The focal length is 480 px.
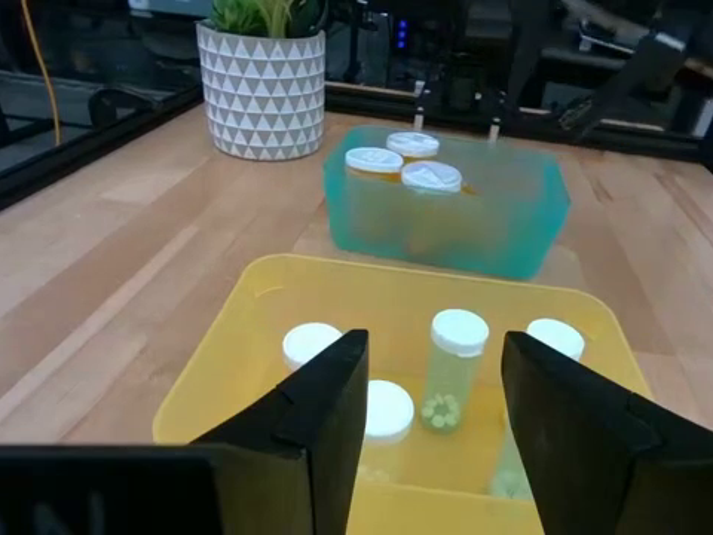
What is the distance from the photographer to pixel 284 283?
264mm

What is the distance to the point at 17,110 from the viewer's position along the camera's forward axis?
315.2 cm

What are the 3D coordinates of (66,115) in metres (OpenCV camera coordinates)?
(-1.861, -0.979, 3.231)

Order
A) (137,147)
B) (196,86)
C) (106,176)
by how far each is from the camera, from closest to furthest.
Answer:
(106,176) → (137,147) → (196,86)

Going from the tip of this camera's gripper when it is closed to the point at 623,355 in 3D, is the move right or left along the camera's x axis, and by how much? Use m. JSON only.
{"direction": "right", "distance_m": 0.109}

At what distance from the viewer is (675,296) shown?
0.367 metres

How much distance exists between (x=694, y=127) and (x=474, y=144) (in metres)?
0.458

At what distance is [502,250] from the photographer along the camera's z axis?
14.34 inches

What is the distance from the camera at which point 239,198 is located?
1.530ft

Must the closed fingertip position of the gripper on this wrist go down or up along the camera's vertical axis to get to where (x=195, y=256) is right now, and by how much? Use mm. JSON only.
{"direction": "up", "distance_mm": 29}

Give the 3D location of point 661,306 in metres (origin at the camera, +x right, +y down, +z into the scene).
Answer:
(0.238, 0.031, 0.355)

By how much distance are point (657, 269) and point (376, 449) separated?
0.345 metres

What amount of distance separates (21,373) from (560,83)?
1.034 m

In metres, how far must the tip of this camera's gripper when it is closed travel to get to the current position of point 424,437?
0.156

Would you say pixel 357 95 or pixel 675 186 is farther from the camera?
pixel 357 95

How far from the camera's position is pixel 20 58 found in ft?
11.398

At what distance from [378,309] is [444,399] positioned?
0.199ft

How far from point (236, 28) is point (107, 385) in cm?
36.9

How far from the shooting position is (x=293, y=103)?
1.682 ft

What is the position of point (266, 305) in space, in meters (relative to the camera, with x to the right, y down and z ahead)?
(-0.048, 0.020, 0.263)

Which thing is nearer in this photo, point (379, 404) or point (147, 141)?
point (379, 404)

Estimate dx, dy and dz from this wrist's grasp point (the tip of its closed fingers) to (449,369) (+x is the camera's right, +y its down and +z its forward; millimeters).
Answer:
(26, 28, 117)

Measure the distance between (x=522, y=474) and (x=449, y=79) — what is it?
573mm

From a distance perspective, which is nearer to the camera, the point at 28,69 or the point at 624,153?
the point at 624,153

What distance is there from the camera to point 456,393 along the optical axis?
235 millimetres

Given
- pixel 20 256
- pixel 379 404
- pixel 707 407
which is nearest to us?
pixel 379 404

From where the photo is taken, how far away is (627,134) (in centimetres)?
66.7
